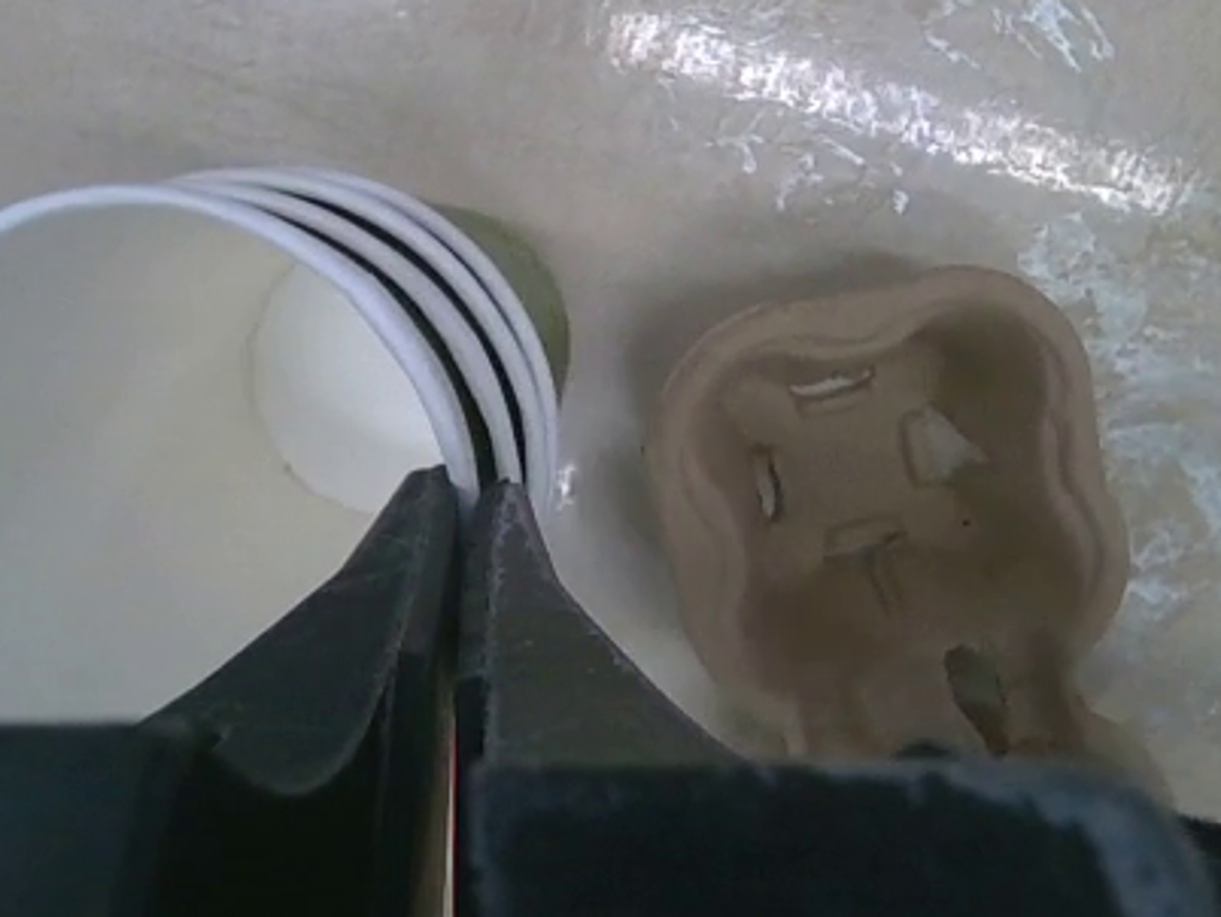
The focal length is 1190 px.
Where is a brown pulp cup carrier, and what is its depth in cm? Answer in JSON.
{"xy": [894, 535], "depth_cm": 31.1}
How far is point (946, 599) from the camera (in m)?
0.289
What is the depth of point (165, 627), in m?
0.183
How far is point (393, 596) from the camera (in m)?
0.102
